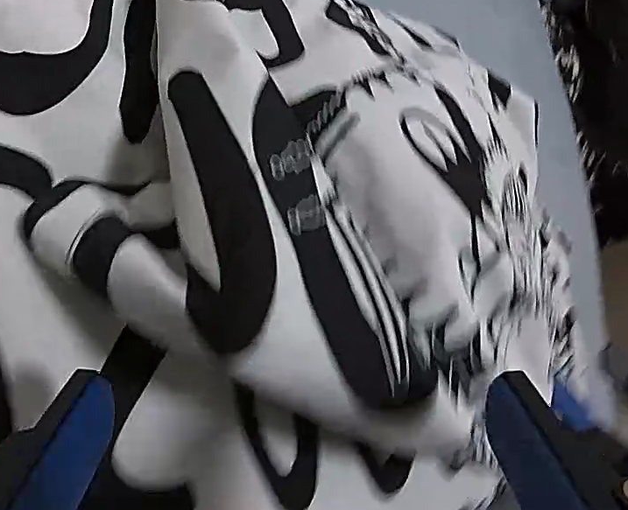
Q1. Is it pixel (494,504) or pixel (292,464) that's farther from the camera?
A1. Pixel (494,504), by depth.

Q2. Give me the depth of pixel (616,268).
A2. 117.3 centimeters or so.

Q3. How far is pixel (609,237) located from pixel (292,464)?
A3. ~114.7 centimeters

